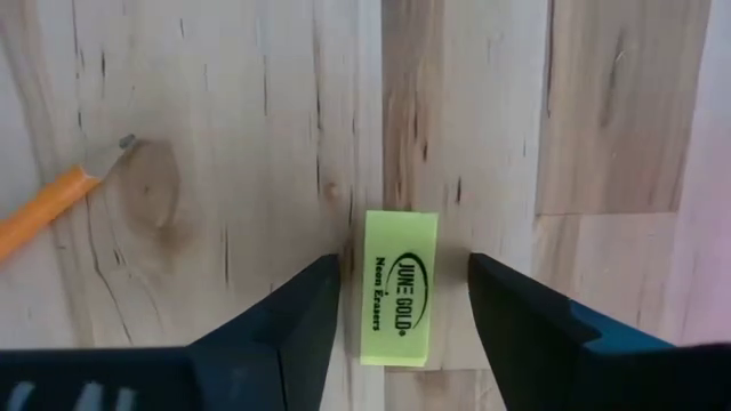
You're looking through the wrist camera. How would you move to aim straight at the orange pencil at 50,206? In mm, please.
91 to the left / 23 up
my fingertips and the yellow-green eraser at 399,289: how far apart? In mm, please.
13
